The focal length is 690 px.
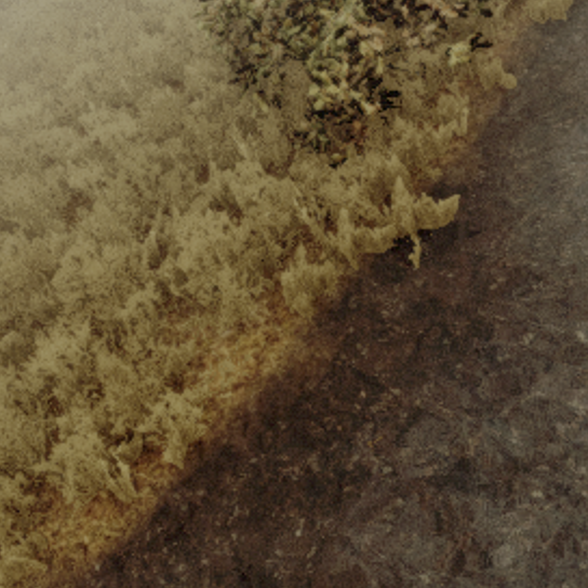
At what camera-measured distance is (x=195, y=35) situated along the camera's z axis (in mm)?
8090

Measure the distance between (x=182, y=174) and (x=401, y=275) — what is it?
255cm

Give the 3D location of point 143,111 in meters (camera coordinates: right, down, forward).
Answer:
(-1.59, -1.94, 6.97)

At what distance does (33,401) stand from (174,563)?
1815mm

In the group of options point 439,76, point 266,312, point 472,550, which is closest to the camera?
point 472,550

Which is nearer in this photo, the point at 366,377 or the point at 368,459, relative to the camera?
the point at 368,459

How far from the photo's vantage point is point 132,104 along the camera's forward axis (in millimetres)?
7955

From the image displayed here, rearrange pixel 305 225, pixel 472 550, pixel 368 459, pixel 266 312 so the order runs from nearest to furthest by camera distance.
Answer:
1. pixel 472 550
2. pixel 368 459
3. pixel 266 312
4. pixel 305 225

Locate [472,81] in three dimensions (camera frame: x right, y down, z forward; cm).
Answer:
(163, -201, 644)

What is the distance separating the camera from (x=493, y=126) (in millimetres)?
5948

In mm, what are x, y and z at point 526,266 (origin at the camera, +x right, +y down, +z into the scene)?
(1548, -220, 4923)

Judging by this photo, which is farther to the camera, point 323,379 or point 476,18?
point 476,18

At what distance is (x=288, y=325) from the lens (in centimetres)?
513

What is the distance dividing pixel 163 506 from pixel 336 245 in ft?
7.19

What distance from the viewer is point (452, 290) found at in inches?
195

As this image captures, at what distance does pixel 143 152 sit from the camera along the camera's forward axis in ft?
22.3

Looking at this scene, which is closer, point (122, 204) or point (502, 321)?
point (502, 321)

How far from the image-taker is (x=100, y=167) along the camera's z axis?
6.65 m

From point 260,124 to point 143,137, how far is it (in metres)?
1.38

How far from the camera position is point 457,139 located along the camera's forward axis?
19.5 feet

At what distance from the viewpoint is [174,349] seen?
16.2ft

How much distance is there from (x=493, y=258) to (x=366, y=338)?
1072 mm

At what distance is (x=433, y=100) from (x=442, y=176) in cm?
109
